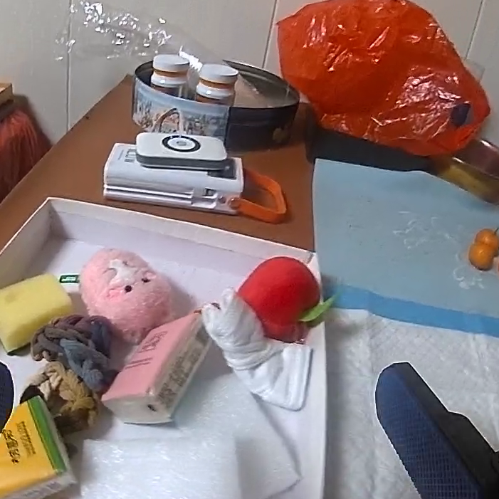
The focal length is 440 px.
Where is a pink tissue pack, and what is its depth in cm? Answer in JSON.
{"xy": [161, 377], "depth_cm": 24.7}
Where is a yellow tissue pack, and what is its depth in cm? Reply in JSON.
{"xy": [25, 459], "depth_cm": 20.1}
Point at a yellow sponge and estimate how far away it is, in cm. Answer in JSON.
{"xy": [25, 310], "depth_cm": 29.5}
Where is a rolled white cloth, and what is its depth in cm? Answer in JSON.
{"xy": [257, 352], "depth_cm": 27.8}
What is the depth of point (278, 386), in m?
0.279
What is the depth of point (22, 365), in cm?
29.1
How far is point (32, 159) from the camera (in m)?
0.883
